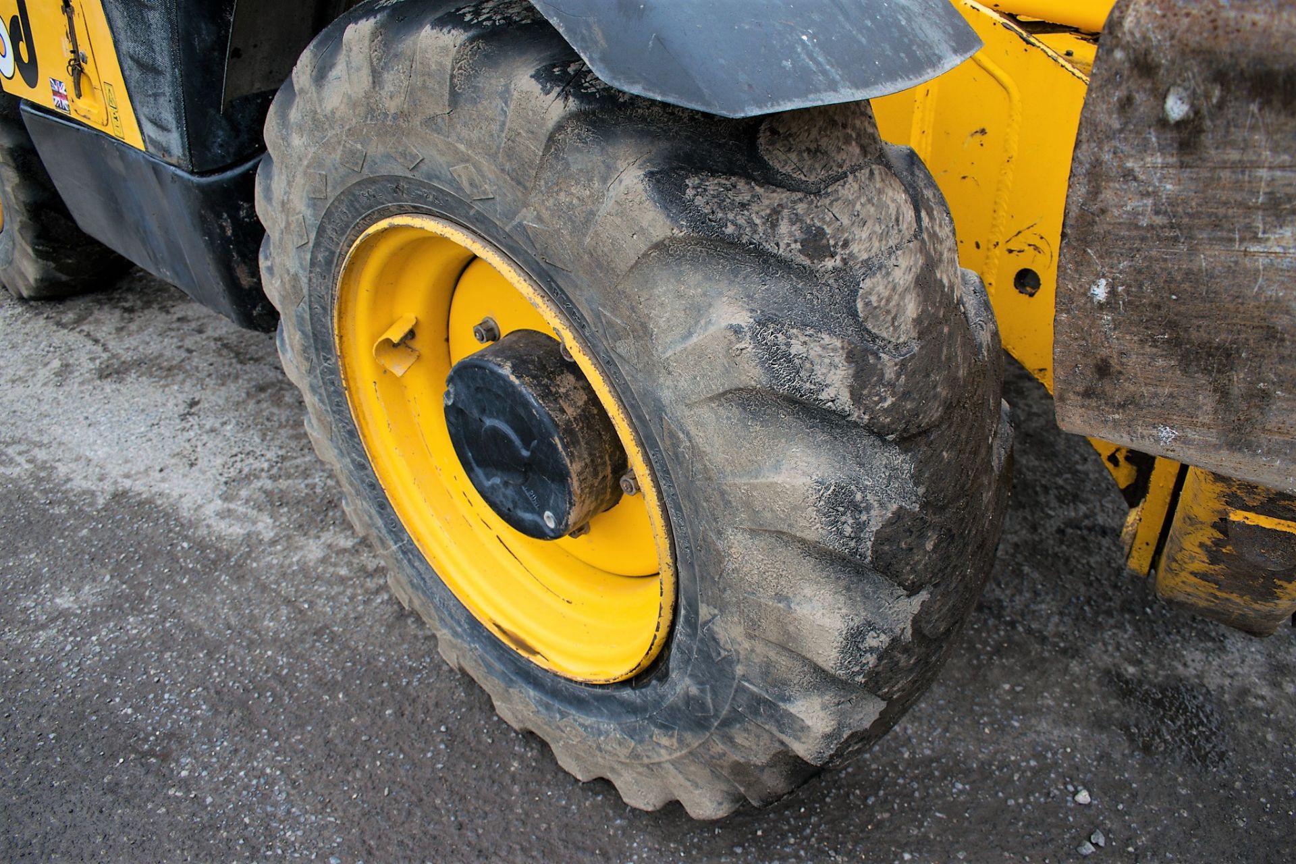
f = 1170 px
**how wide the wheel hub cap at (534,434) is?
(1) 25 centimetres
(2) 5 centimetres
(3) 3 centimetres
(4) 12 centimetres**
1

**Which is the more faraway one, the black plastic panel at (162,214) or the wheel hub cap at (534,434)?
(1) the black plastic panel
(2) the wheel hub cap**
1

